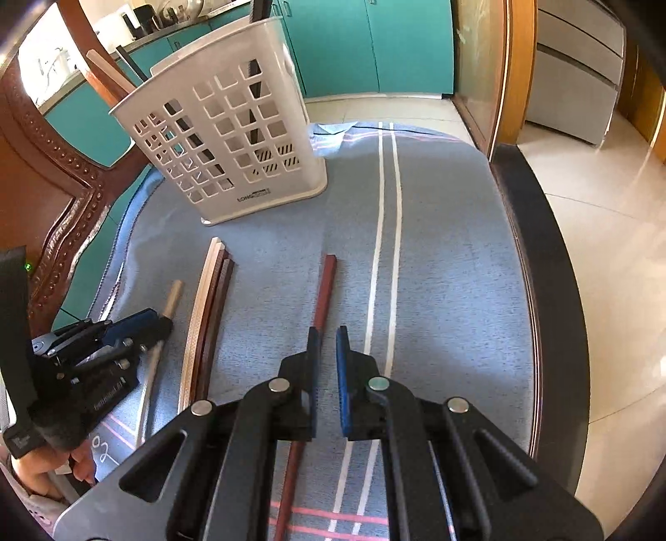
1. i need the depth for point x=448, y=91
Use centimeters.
Around 104.8 centimeters.
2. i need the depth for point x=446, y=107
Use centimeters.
Around 105.1 centimeters.
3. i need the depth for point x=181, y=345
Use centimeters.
Around 16.8 centimeters.
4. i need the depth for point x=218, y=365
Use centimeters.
Around 15.4 centimeters.
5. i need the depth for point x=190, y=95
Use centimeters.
Around 12.4 centimeters.
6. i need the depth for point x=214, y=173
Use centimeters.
Around 18.8 centimeters.
